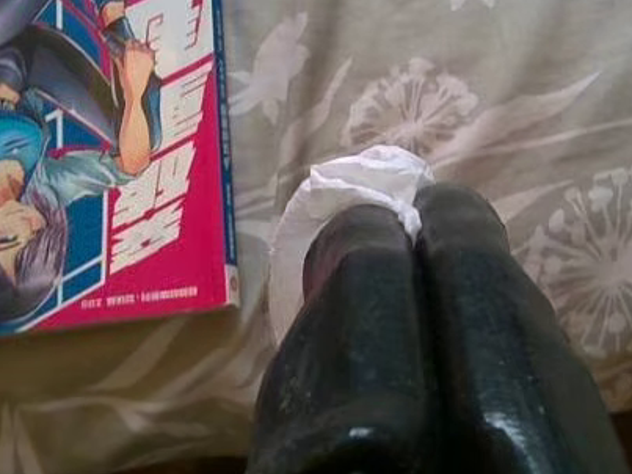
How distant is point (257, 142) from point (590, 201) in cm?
14.4

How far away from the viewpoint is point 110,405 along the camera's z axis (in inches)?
11.15

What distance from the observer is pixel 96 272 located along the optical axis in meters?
0.263

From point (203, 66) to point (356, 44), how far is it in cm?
6.8

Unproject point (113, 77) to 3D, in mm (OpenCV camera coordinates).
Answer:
(-88, -69, 282)

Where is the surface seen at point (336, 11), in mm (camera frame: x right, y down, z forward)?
(9, -102, 283)

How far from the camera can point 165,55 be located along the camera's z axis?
28.1 cm

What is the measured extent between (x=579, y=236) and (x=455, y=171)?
0.191 ft

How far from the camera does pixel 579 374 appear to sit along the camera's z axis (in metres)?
0.065

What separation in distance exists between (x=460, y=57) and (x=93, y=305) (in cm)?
18.5

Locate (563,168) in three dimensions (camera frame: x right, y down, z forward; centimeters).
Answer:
(10.4, -2.9, 25.4)

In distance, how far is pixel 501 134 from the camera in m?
0.260

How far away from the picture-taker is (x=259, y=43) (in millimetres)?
287

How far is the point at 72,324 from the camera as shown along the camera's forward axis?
26.0cm

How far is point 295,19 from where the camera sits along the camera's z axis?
0.939ft

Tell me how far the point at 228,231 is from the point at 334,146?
0.058m

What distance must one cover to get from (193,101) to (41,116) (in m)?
0.066

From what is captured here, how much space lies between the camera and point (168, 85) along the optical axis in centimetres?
27.8
